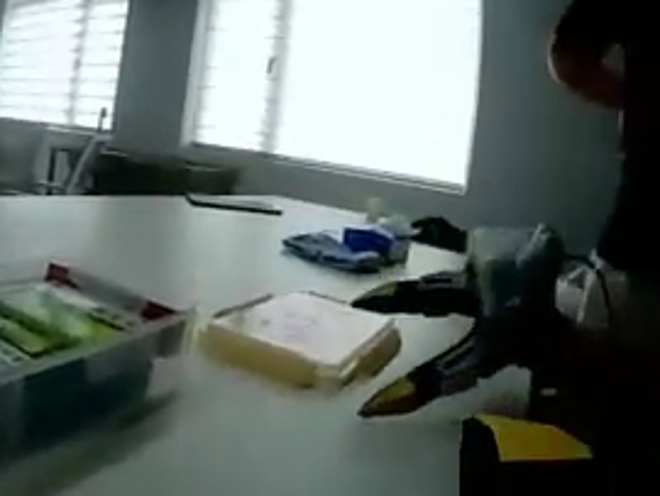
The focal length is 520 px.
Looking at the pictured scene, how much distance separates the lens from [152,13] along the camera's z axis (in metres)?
3.065

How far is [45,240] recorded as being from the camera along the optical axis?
0.764m

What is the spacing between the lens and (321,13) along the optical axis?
2645 mm

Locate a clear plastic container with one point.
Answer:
[28, 353]

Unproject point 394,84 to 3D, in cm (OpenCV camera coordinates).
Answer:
(35.5, -80.5, 253.1)

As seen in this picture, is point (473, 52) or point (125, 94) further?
point (125, 94)

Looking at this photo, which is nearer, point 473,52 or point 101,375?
point 101,375

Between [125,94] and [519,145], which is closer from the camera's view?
[519,145]

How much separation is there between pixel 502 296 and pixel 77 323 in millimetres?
325

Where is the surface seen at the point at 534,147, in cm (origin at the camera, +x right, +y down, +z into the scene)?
(98.0, -42.4, 227.2)

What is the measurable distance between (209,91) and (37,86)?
1789 millimetres

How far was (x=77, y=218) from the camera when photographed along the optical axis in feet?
3.308

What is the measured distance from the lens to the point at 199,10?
291.3 centimetres

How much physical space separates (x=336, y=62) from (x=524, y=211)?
1.242 metres

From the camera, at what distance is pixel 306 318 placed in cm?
60.5

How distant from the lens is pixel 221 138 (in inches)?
117.46

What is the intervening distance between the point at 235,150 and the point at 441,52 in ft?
4.247

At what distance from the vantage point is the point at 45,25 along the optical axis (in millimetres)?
3552
